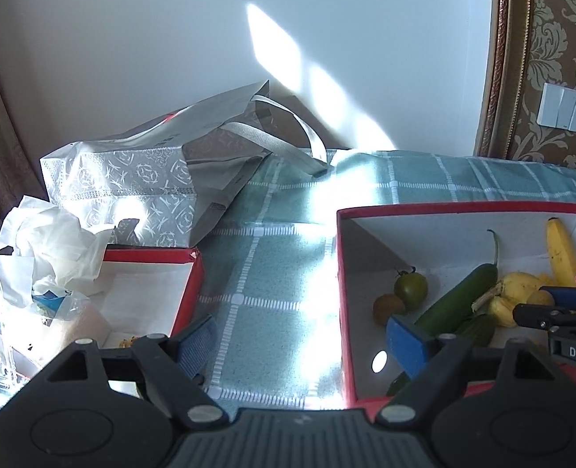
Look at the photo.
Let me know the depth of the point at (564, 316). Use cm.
Depth: 14.8 cm.

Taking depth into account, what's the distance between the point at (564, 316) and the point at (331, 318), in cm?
Best guess: 21.8 cm.

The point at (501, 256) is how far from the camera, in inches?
I'd estimate 12.9 in.

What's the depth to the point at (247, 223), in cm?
42.7 cm, roughly.

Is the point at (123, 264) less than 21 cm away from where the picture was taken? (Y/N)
N

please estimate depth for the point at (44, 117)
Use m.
0.727 m or so.

